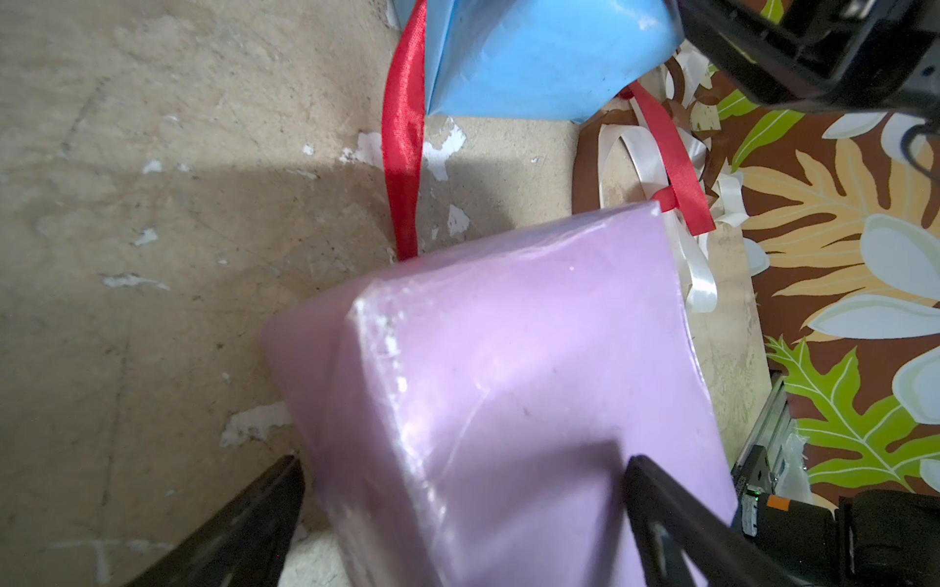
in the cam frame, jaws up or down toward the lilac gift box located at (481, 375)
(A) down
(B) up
B
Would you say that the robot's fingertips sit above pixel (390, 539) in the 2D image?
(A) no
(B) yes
B
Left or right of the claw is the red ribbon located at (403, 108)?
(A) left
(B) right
A
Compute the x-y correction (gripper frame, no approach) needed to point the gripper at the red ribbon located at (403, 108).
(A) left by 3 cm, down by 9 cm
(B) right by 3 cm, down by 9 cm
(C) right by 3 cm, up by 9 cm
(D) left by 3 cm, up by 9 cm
D
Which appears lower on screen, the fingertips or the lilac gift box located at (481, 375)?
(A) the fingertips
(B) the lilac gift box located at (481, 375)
A
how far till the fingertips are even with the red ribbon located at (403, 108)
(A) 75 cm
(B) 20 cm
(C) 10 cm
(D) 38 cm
C
